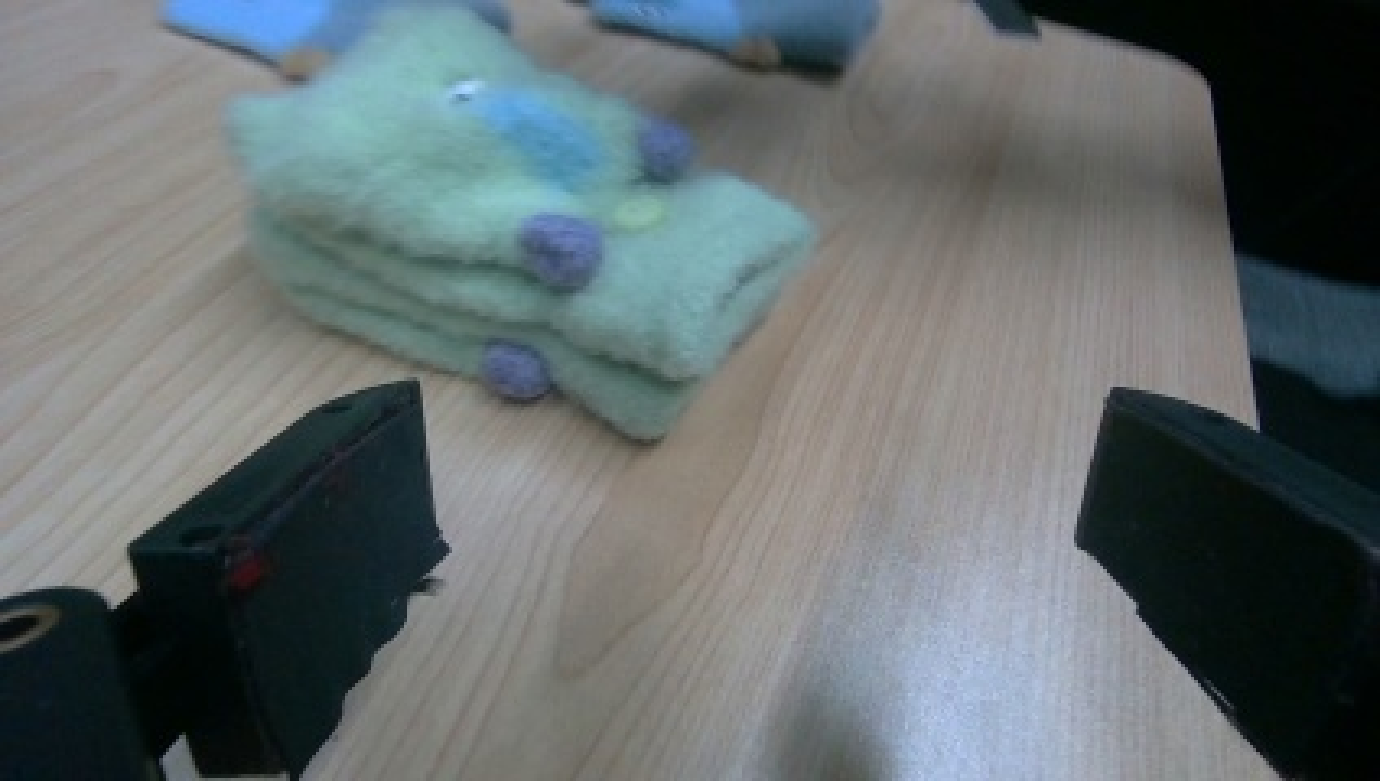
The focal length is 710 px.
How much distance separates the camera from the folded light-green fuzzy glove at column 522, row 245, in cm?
About 13.6 centimetres
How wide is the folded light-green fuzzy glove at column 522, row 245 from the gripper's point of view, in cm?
About 7.0 centimetres
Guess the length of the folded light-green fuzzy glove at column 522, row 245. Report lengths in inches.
About 4.1 inches
